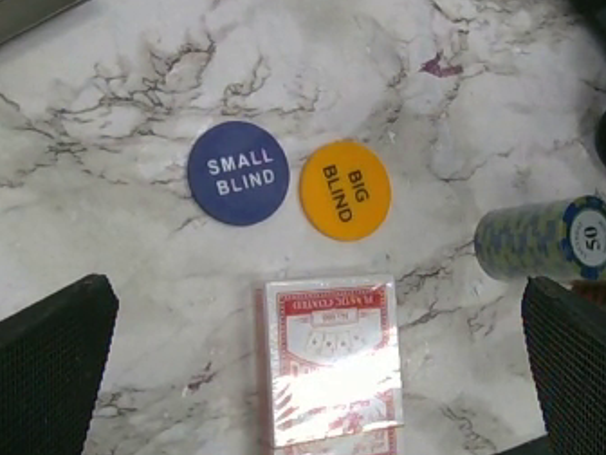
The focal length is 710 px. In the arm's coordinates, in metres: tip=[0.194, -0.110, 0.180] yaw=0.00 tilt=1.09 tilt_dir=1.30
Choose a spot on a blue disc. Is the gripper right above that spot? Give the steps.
Blue disc: at (237, 167)
Going straight down, the gripper lands at: (150, 302)
Gap right in the picture ≈ 0.036 m
Gap up in the picture ≈ 0.061 m
Picture right, in the arm's axes = (cos(yaw), sin(yaw)) = (cos(0.00), sin(0.00)) = (1.000, 0.000)
Picture up, in the arm's axes = (-sin(yaw), cos(yaw)) = (0.000, 1.000)
Move = gap right × picture right + gap up × picture up = 0.036 × (1.000, 0.000) + 0.061 × (0.000, 1.000) = (0.036, 0.061) m
New position = tip + move = (0.194, -0.110) + (0.036, 0.061) = (0.230, -0.049) m
Length of the move = √(0.036² + 0.061²) = 0.071 m
Lined up (within 0.02 m)? 0.071 ≥ 0.02, so no
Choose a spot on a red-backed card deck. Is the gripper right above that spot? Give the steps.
Red-backed card deck: at (332, 374)
Going straight down, the gripper lands at: (150, 302)
Gap right in the picture ≈ 0.078 m
Gap up in the picture ≈ -0.032 m
Picture right, in the arm's axes = (cos(yaw), sin(yaw)) = (cos(0.00), sin(0.00)) = (1.000, 0.000)
Picture up, in the arm's axes = (-sin(yaw), cos(yaw)) = (0.000, 1.000)
Move = gap right × picture right + gap up × picture up = 0.078 × (1.000, 0.000) + (-0.032) × (0.000, 1.000) = (0.078, -0.032) m
New position = tip + move = (0.194, -0.110) + (0.078, -0.032) = (0.272, -0.142) m
Length of the move = √(0.078² + (-0.032)²) = 0.084 m
Lined up (within 0.02 m)? 0.084 ≥ 0.02, so no
